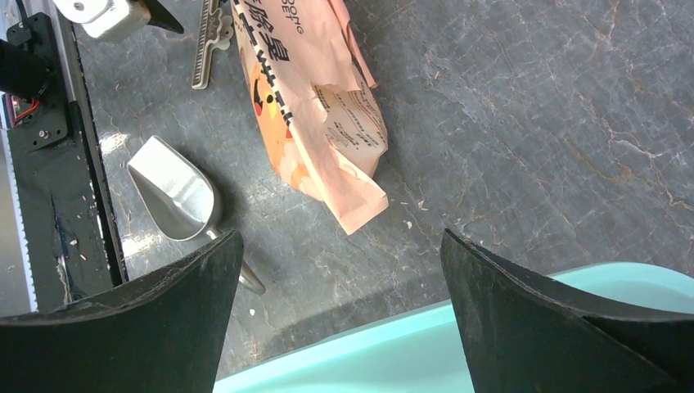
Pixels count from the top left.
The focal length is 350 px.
Operator: how far forward along the approach axis is the scoop at (179, 194) relative to the finger tips
Give it in meters. Just the number.
Robot: 0.198
Operator: Lateral offset, tool tip to the scoop at (179, 194)? Give it in meters. Just the number. Count left as positive.
Robot: 0.201
